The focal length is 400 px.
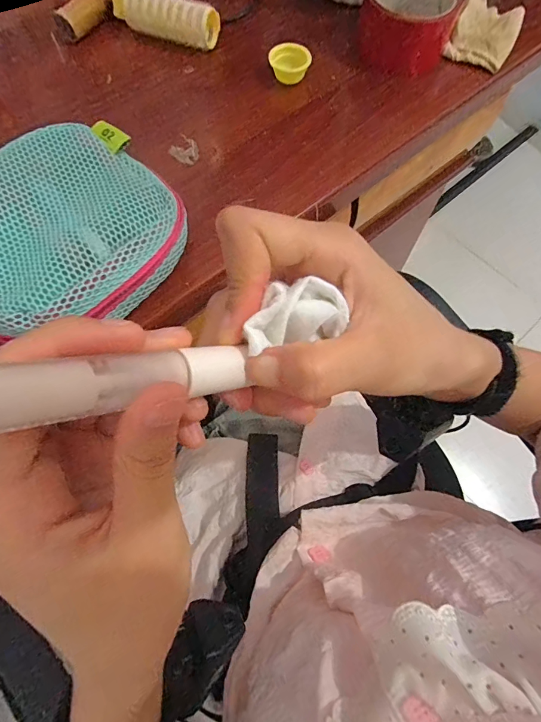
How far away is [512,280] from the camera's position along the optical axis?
3.978 feet

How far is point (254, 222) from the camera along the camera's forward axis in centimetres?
12.9

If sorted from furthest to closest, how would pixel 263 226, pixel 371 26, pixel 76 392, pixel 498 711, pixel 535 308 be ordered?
pixel 535 308 > pixel 371 26 > pixel 498 711 > pixel 263 226 > pixel 76 392

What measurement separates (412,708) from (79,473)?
0.18 metres

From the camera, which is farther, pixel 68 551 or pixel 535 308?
pixel 535 308

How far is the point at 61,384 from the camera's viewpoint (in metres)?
0.10

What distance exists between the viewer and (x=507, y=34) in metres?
0.39

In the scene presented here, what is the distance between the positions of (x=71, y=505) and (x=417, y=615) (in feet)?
0.54

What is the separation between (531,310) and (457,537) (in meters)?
1.19

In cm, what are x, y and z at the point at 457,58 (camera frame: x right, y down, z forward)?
(18.5, -29.9, 38.7)

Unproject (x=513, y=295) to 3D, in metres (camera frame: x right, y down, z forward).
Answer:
(0.767, -0.206, 1.215)

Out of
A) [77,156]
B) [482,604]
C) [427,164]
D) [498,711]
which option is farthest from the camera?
[427,164]

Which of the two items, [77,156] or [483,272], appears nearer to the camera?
[77,156]

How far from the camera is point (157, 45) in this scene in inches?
15.64

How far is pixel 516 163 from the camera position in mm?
1517

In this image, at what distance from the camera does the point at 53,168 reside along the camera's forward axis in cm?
28.4

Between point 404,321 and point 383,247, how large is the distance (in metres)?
1.15

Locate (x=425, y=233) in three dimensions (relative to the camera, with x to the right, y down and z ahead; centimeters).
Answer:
(54.9, -44.8, 137.9)

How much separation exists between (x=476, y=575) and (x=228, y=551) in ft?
0.73

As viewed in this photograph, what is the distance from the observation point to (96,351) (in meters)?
0.11

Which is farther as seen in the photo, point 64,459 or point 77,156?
point 77,156

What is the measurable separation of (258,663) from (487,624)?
0.490 feet

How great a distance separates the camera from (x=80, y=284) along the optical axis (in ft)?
0.78
